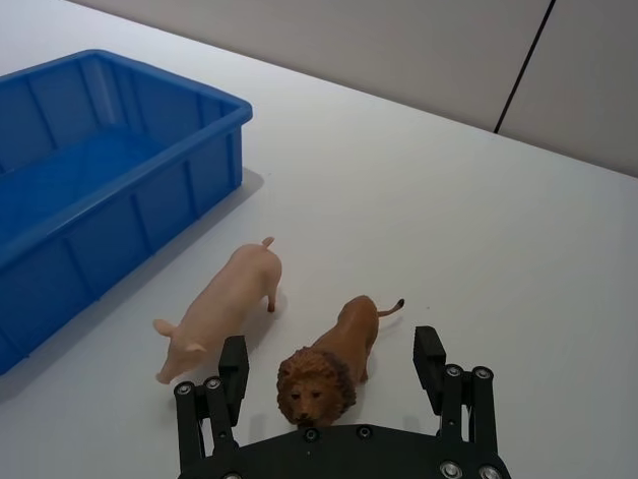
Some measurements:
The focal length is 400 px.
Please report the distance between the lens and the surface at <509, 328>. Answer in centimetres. 27.0 cm
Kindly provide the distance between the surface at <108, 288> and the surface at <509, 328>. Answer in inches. 10.5 in
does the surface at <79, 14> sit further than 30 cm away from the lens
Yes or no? yes
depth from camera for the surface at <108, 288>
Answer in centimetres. 25.5 cm
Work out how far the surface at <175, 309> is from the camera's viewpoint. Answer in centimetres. 25.3 cm
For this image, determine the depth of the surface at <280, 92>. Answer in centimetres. 49.3 cm
